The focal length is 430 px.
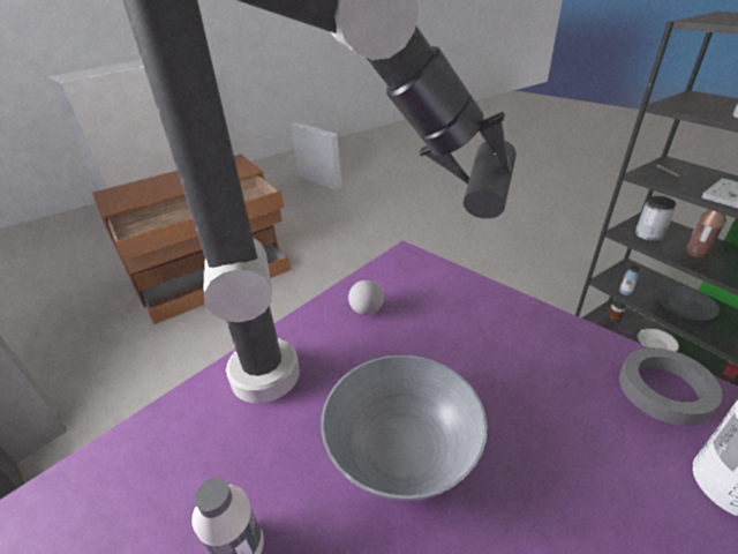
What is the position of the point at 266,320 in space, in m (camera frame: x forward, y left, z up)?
(0.549, 0.129, -0.055)

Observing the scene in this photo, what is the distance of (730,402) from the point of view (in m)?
0.559

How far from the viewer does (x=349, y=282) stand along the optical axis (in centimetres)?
80.2

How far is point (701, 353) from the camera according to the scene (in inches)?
66.76

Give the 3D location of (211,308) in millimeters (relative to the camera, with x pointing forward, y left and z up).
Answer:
(489, 177, -36)

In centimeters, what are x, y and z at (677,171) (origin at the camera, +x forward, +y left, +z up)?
(146.7, -104.2, 35.6)

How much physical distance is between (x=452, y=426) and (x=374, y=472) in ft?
0.359

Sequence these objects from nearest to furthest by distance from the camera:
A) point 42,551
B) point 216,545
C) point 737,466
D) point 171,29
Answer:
point 171,29
point 216,545
point 737,466
point 42,551

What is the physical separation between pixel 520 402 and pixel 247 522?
0.362 metres

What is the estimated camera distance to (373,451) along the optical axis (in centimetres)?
52.3

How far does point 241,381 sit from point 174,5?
0.427m

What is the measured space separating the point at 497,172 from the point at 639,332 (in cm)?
161.4

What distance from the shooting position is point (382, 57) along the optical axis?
405 millimetres

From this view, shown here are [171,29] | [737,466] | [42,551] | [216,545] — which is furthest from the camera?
[42,551]

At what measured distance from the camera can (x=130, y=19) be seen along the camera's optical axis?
13.61 inches

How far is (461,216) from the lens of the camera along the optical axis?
8.804 ft

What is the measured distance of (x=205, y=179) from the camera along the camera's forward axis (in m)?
0.418

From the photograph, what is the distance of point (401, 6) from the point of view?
0.385 m

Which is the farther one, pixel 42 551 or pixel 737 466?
pixel 42 551

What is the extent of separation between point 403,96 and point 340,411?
366 millimetres

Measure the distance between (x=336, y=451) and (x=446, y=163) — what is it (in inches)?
14.34

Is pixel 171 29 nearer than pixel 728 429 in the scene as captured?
Yes

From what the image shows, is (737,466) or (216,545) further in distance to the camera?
(737,466)
